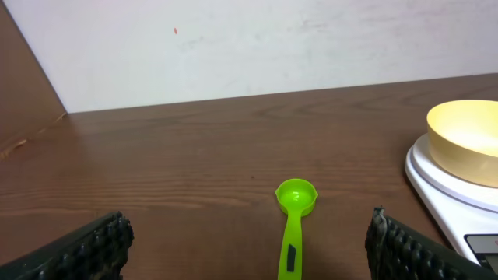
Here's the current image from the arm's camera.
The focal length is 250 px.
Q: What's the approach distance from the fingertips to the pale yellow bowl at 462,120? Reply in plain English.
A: The forward distance from the fingertips along the gripper's pointing direction to the pale yellow bowl is 213 mm.
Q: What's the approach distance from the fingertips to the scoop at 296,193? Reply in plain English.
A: The forward distance from the fingertips along the gripper's pointing direction to the scoop at 296,193 is 174 mm.
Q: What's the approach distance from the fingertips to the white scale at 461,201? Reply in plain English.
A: The forward distance from the fingertips along the gripper's pointing direction to the white scale is 129 mm.
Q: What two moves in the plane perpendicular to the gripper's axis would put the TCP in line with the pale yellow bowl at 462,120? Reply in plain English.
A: Aligning the claw with the pale yellow bowl at 462,120 in the tool frame takes 257 mm right and 39 mm down.
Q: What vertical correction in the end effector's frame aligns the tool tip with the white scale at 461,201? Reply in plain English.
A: The TCP, moving up or down in the end effector's frame to center on the white scale at 461,201, needs to go 94 mm down.
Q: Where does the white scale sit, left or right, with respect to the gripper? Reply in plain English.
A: The side of the gripper that the white scale is on is the right.
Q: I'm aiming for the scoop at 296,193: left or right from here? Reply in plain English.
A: To line up with the scoop at 296,193, the gripper must shift right.
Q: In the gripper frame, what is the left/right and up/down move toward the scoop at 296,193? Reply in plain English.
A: The sideways and vertical offset from the gripper's axis to the scoop at 296,193 is 55 mm right and 119 mm down.
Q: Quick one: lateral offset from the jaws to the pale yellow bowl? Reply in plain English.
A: The off-center distance of the pale yellow bowl from the gripper centerline is 257 mm right.
